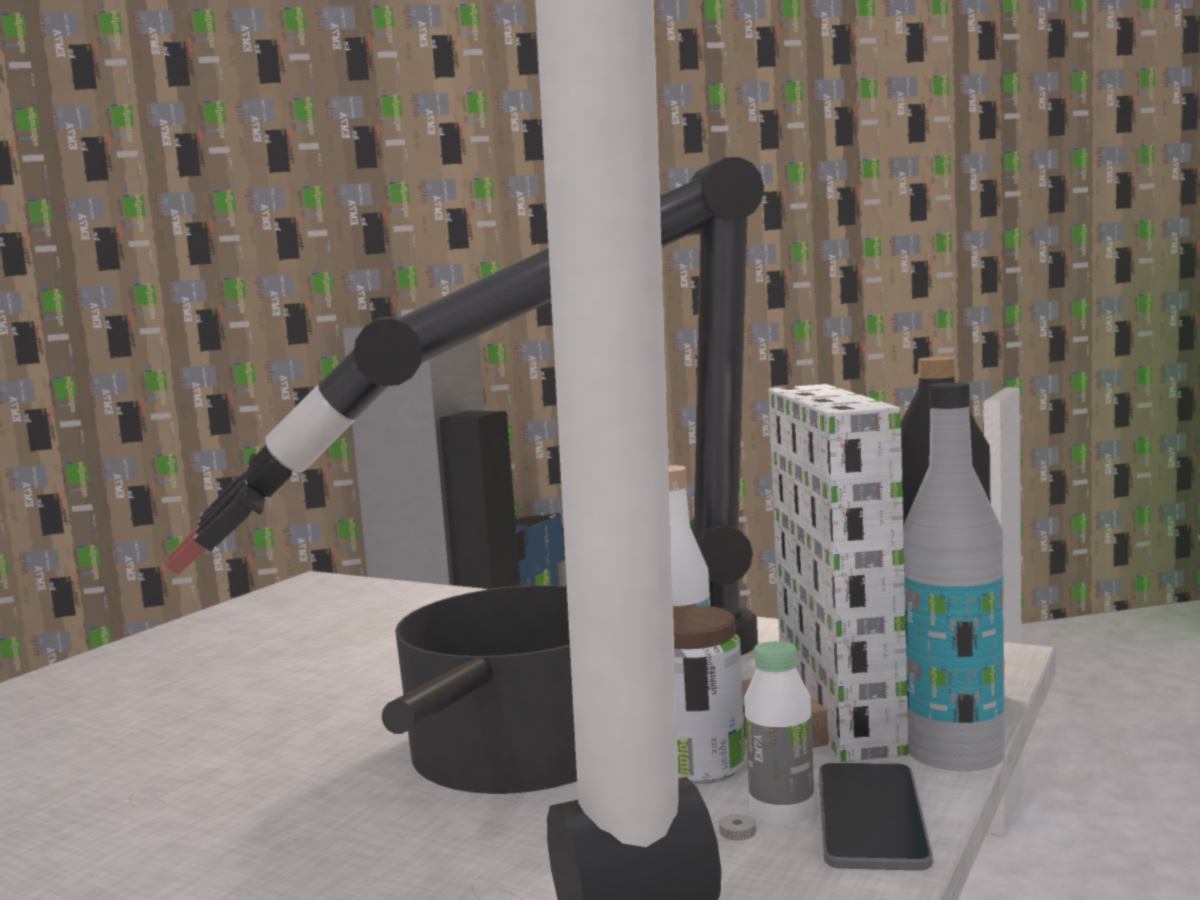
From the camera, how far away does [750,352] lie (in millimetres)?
3394

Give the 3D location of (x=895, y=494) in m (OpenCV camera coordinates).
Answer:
(0.232, 0.035, 0.872)

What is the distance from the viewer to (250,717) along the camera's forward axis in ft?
3.55

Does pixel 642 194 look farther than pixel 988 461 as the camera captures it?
No

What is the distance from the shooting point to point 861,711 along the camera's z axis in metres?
0.90

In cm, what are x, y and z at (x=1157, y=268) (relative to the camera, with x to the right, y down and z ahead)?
(181.6, -59.1, 362.1)

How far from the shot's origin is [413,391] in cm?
290.0

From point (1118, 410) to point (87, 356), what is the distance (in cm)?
317.5

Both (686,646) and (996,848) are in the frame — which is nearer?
(686,646)

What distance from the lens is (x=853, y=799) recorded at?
821 millimetres

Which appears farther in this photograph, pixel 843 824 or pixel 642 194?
pixel 843 824

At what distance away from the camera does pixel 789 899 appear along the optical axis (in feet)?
2.34

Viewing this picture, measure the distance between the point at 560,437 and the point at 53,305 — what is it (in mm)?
2903

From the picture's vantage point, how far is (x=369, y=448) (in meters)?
3.01

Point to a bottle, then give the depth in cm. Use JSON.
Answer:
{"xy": [779, 738], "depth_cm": 79.8}

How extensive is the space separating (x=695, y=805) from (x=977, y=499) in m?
0.41

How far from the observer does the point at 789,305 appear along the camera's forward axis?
3.40 m

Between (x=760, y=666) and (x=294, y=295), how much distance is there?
8.439 ft

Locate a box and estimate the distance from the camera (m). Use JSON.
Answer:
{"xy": [842, 561], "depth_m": 0.876}
